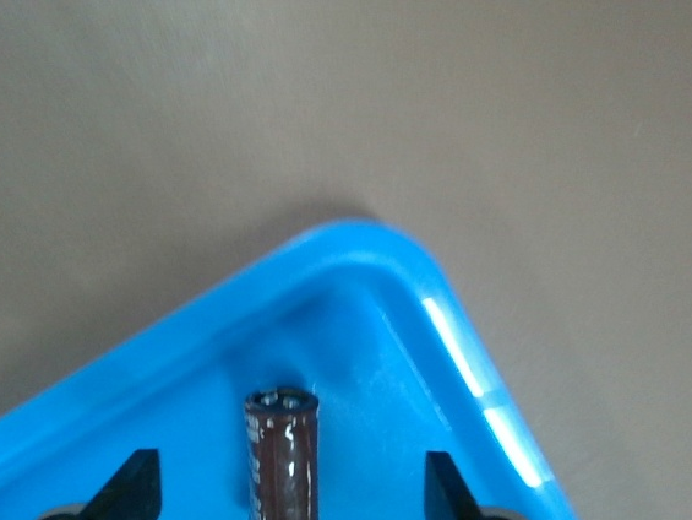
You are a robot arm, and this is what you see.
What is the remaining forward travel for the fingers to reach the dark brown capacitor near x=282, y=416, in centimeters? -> Looking down the gripper's axis, the fingertips are behind the dark brown capacitor near x=282, y=416 by 1.0 cm.
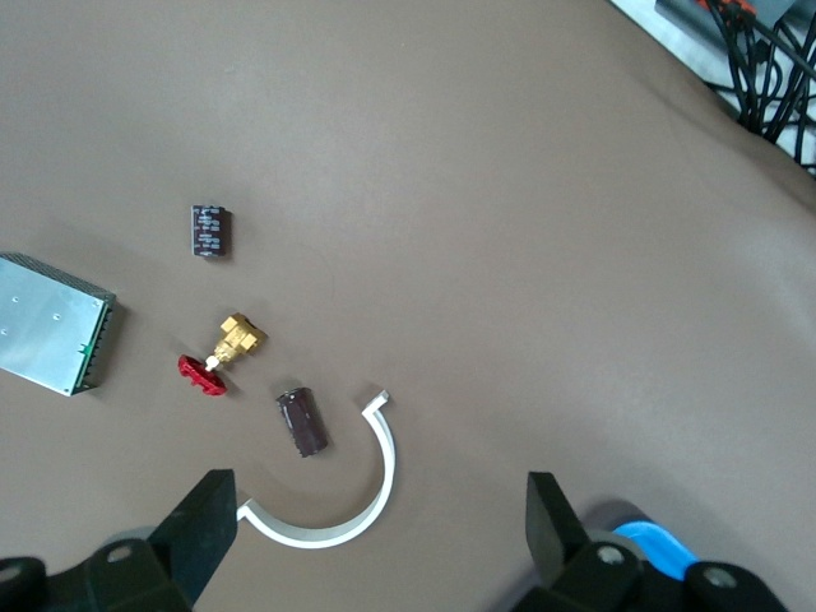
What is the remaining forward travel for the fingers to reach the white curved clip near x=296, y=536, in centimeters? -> Looking down the gripper's axis, the fingertips are behind the white curved clip near x=296, y=536 by 30.1 cm.
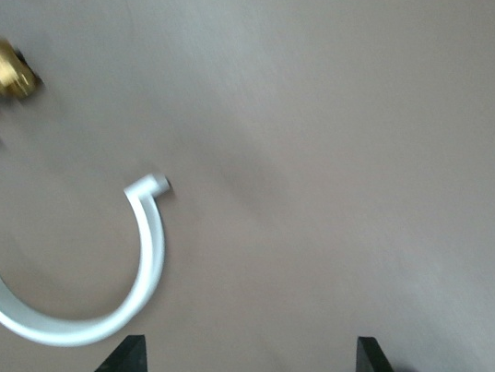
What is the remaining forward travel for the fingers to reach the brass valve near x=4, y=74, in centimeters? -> Looking down the gripper's axis, the fingertips are behind the brass valve near x=4, y=74 by 11.3 cm.
